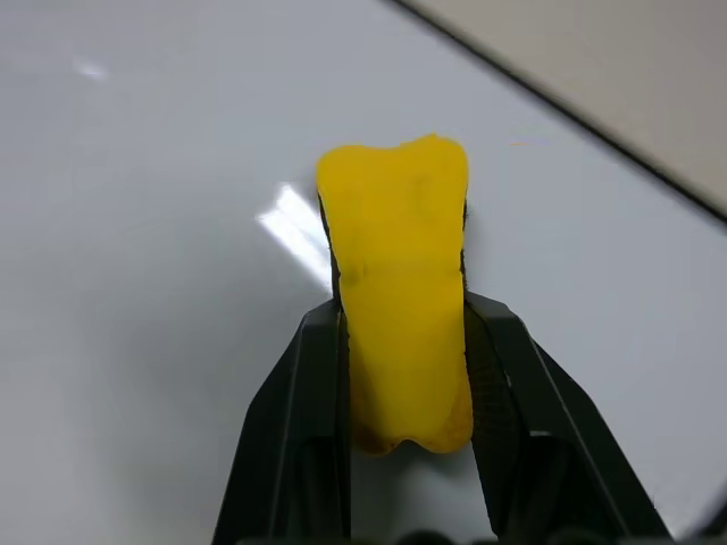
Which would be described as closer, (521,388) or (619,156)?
(521,388)

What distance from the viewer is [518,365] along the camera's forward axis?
7.1cm

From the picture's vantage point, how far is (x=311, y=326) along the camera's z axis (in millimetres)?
83

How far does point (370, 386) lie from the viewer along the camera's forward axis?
0.089 metres

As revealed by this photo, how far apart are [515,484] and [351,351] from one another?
0.038 m

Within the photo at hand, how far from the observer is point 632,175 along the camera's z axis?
0.126m

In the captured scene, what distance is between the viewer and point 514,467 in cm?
6.6

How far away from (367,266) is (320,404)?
0.116 feet

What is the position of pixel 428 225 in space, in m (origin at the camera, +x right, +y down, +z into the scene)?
(0.015, -0.010, 0.096)

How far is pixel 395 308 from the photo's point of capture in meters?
0.091

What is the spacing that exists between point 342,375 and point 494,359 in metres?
0.025

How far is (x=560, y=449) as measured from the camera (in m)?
0.062

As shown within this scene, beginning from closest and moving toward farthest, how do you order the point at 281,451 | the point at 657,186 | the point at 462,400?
the point at 281,451 → the point at 462,400 → the point at 657,186

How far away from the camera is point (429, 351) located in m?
0.089

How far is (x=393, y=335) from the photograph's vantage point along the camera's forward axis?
9.0 centimetres

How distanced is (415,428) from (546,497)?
0.090 feet

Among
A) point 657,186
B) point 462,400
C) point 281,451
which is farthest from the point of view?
point 657,186

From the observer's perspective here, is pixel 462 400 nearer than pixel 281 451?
No

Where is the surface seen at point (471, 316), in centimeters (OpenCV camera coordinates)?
(2.2, 0.9, 8.8)

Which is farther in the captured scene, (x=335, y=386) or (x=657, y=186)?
(x=657, y=186)

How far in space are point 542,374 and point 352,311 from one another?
1.49 inches

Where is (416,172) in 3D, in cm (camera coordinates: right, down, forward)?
(1.3, -2.2, 10.1)
